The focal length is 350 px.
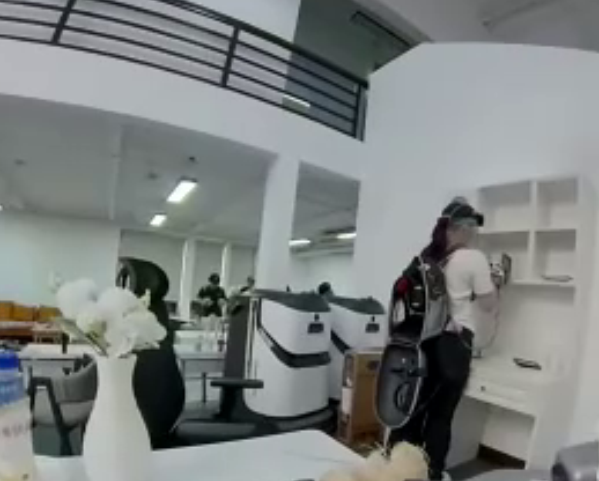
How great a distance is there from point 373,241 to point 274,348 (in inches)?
63.29

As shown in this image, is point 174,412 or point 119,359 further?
point 174,412

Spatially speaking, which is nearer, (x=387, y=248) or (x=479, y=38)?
(x=387, y=248)

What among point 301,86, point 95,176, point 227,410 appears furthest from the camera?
point 95,176

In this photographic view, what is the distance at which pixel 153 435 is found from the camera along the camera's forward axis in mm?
1040

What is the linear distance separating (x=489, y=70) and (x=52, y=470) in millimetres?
3367

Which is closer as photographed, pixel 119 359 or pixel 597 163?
pixel 119 359

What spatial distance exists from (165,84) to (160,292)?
2140 millimetres

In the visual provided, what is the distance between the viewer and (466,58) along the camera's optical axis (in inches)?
110.00

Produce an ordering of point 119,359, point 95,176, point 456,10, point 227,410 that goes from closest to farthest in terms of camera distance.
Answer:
1. point 119,359
2. point 227,410
3. point 95,176
4. point 456,10

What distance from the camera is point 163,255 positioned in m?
6.240

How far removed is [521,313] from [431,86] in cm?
223.5

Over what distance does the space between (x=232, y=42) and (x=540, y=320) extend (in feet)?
11.575

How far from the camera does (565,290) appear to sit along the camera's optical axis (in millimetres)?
1708

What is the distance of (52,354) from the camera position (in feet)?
7.531

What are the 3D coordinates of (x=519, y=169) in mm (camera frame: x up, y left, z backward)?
(553, -1504, -2180)

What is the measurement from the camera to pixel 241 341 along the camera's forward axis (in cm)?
232.5

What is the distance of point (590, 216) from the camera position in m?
1.645

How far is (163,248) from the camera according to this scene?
20.486 ft

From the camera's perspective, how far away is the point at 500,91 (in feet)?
7.982

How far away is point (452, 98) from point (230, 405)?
292.8 centimetres

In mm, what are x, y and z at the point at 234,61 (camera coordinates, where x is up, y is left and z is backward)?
(1750, 647, -3363)

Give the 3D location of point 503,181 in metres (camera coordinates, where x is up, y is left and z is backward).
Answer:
(0.429, -1.293, -2.055)
